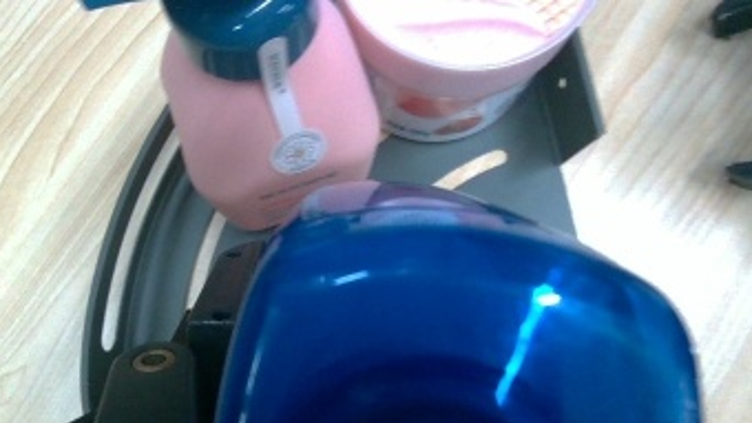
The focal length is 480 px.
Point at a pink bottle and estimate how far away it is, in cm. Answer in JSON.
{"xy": [266, 85], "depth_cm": 12.5}
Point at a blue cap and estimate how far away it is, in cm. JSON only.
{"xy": [224, 27], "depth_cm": 10.7}
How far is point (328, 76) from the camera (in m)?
0.137
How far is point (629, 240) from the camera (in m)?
0.224
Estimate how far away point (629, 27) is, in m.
0.237
